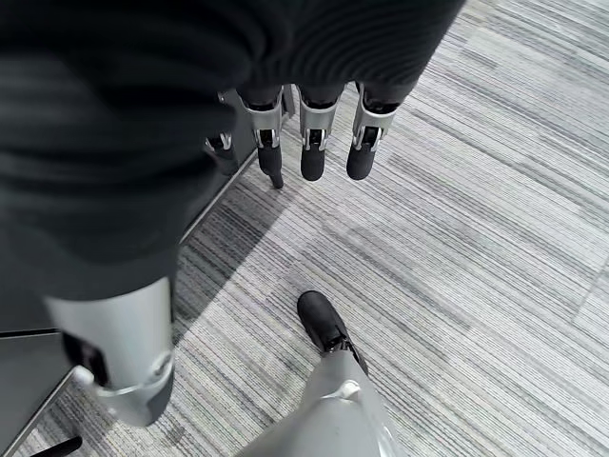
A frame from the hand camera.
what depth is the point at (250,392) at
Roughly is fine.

22 inches

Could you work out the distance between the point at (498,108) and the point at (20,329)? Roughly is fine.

34 inches

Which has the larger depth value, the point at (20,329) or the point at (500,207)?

the point at (500,207)

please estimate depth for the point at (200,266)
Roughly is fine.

25 inches

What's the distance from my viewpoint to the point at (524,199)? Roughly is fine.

23 inches

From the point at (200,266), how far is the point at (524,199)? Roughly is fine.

26 inches

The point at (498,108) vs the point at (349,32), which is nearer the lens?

the point at (349,32)

